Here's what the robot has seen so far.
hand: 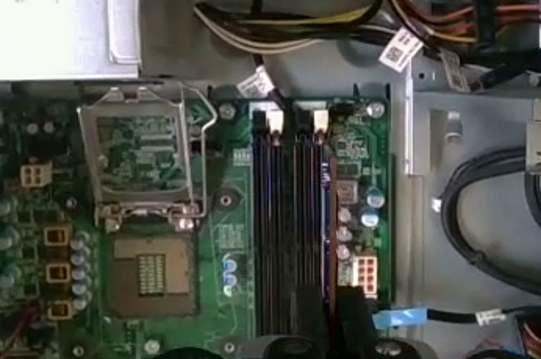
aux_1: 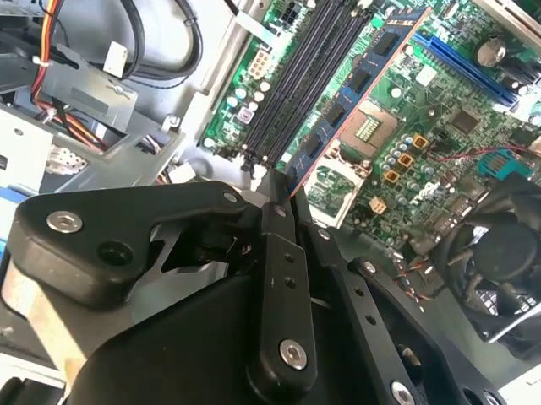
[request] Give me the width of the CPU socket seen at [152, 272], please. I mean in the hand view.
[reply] 1.7 inches
